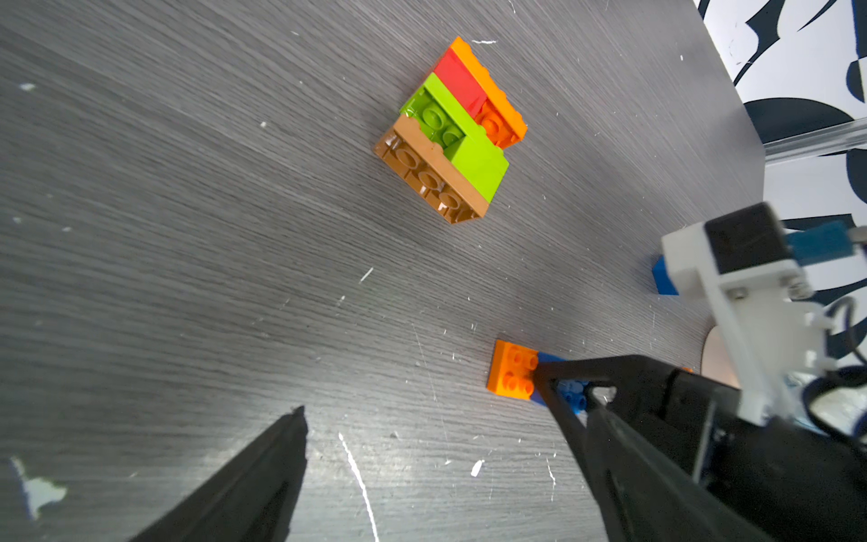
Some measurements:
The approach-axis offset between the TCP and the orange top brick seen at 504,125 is 13.8 cm.
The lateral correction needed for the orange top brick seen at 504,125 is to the right.
